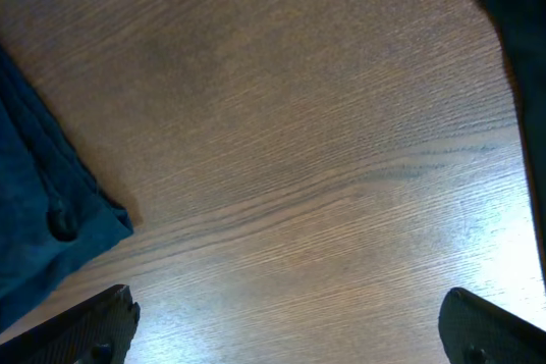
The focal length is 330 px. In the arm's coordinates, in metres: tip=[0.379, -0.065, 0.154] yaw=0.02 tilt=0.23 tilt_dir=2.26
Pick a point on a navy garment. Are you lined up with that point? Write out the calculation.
Navy garment: pixel (44, 222)
Where the gripper would land: (319, 175)
Error right in the image ≈ -0.245 m
Error up in the image ≈ -0.051 m
Image right, in the arm's axes = (cos(yaw), sin(yaw)) = (cos(0.02), sin(0.02)) = (1.000, 0.020)
Image up, in the arm's axes = (-sin(yaw), cos(yaw)) = (-0.020, 1.000)
Move = error right · image right + error up · image up = -0.245 · (1.000, 0.020) + (-0.051) · (-0.020, 1.000) = (-0.244, -0.056) m
Goal = tip + move = (0.379, -0.065) + (-0.244, -0.056) = (0.135, -0.121) m
Distance to move = √((-0.244)² + (-0.056)²) = 0.250 m
Lined up (within 0.02 m)? 0.250 ≥ 0.02, so no
